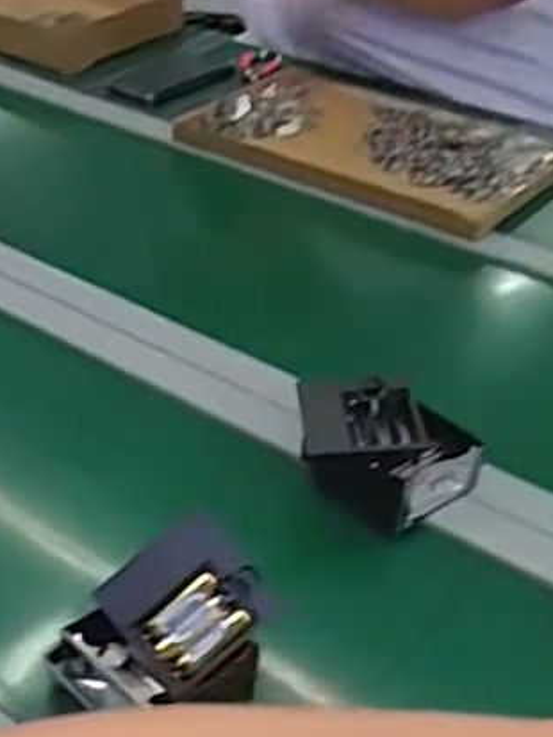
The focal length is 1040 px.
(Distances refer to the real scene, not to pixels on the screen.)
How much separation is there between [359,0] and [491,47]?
173mm

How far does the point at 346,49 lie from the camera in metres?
1.441

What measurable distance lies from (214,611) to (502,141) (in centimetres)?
84.6

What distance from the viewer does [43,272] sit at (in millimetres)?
974

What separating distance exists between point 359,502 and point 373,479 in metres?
0.023

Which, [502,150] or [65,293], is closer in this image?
[65,293]

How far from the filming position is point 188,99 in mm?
1390

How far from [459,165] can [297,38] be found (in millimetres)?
364

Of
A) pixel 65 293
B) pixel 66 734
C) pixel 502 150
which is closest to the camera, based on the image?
pixel 66 734

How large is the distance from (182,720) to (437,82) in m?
1.198

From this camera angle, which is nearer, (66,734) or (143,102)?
(66,734)

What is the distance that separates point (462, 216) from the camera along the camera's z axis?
1107 mm

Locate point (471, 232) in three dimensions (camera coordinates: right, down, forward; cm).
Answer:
(18.8, -12.8, 110.0)

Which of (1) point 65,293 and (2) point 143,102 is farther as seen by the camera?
(2) point 143,102

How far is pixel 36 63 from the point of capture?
1505 mm

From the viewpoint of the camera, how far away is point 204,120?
4.069ft

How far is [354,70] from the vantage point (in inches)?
56.81

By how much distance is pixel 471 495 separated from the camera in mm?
764

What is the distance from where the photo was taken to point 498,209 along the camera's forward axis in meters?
1.151

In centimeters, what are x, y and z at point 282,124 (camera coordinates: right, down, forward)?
(0.2, -28.4, 130.6)

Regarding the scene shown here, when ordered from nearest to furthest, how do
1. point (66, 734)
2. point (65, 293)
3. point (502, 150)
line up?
point (66, 734)
point (65, 293)
point (502, 150)

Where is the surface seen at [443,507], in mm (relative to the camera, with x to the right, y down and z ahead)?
(115, 100, 749)

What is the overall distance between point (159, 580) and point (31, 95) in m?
1.028
